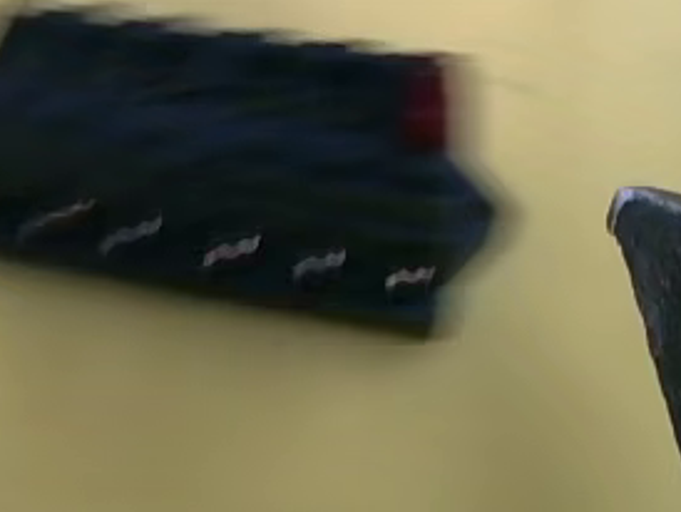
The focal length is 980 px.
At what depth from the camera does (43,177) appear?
15.9cm

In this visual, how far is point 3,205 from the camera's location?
16.2 cm

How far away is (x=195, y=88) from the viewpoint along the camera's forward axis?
0.168 metres

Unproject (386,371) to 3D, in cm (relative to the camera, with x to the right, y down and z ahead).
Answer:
(0.7, 1.8, 16.5)

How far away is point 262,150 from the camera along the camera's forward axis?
0.161 m

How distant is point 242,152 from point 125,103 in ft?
0.075

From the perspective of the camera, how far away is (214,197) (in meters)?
0.158

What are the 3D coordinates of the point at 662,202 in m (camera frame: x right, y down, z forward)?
(0.030, -0.005, 0.099)

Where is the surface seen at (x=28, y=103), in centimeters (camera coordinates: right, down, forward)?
(-5.3, -2.6, 16.0)

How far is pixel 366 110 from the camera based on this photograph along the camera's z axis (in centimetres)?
16.9

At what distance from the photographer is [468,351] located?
16.8 centimetres

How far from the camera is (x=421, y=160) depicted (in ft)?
0.532

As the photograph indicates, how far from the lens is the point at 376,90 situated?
17.1 cm
